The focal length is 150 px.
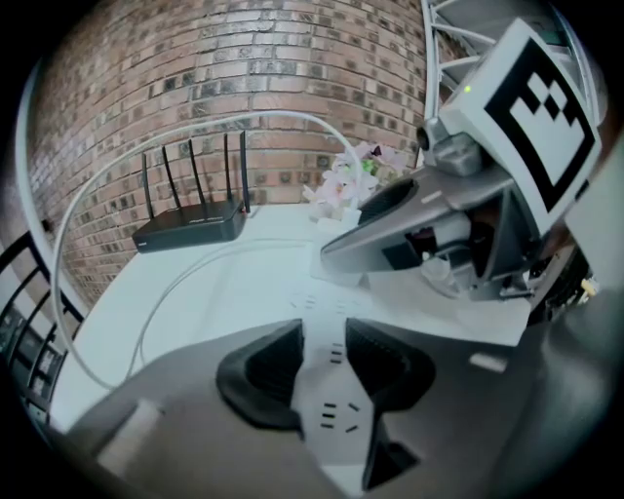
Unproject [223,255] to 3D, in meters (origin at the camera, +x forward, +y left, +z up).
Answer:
(0.228, 0.158, -0.014)

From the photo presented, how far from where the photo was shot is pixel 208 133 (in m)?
0.311

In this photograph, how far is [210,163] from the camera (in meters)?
0.361

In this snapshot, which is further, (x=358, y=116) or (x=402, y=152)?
(x=402, y=152)

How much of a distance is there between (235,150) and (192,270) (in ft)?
1.245

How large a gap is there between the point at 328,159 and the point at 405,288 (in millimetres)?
453

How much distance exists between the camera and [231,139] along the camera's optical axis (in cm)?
34.6

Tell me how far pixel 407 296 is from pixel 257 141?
528mm

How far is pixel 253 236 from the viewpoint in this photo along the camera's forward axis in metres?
0.292

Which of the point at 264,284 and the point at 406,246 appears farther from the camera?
the point at 264,284

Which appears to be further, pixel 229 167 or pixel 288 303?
pixel 229 167

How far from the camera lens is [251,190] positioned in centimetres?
44.4

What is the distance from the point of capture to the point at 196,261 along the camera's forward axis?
20.8 centimetres

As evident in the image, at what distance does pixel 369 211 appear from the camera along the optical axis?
0.144m

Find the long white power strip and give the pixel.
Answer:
(336, 421)

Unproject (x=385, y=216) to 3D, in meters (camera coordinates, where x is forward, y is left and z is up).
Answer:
(0.084, -0.043, 0.019)

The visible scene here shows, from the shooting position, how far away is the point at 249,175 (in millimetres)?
418

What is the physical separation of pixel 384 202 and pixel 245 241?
0.828ft
